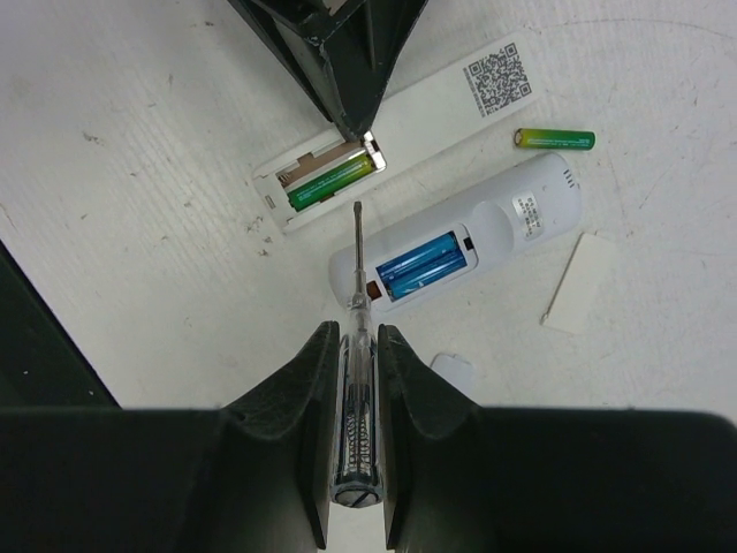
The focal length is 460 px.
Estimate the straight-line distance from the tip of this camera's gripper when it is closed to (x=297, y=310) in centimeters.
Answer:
11.3

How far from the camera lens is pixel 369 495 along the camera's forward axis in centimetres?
9.8

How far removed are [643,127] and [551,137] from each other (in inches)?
2.44

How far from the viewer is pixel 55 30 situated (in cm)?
20.6

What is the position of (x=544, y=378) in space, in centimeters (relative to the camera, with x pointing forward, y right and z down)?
(29.1, 11.5, 6.7)

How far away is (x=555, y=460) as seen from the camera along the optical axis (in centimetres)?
3.1

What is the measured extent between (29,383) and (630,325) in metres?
0.358

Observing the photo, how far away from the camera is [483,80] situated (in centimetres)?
21.7

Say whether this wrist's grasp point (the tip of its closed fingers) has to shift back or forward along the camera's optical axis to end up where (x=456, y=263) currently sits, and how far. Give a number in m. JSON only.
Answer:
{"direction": "forward", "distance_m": 0.092}

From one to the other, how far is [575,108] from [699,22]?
0.081 m

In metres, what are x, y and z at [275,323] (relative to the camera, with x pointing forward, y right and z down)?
(0.257, -0.051, 0.027)

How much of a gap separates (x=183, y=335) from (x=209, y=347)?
0.015 metres

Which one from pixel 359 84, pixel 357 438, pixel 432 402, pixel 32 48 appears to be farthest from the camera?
pixel 32 48

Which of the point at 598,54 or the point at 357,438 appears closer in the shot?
the point at 357,438

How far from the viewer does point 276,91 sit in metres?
0.225

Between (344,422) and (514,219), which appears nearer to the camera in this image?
(344,422)

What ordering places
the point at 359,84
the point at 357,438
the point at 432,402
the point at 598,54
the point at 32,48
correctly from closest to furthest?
the point at 432,402
the point at 357,438
the point at 359,84
the point at 32,48
the point at 598,54

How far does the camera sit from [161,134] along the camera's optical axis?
0.223 meters

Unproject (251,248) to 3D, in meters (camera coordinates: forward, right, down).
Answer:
(0.244, -0.062, -0.014)

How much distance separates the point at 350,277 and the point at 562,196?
0.120 metres

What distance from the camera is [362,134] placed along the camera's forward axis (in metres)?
0.207

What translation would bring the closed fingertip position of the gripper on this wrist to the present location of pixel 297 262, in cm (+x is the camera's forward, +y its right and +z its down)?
(10.0, -3.5, -2.6)

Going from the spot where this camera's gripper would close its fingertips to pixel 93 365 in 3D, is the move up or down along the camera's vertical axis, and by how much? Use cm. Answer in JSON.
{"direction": "down", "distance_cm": 3.2}

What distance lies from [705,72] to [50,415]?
0.332 m

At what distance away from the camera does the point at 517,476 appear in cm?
3.1

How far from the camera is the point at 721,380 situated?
1.024 feet

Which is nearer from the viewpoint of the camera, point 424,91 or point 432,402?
point 432,402
